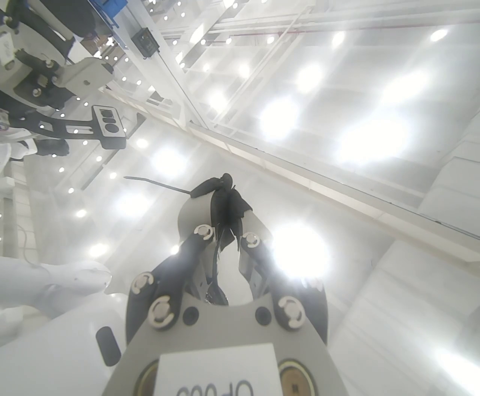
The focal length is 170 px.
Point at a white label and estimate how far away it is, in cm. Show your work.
Position in the image: (217, 367)
Endpoints: (157, 369), (278, 369)
Size in the image = 278 - 157 = 121 px
Physical size: about 3.6 cm
Depth = focal length * physical size / size in the image = 170 * 3.6 / 121 = 5.1 cm
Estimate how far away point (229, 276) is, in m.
3.154
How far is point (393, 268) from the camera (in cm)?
205.6
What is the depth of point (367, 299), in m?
2.013
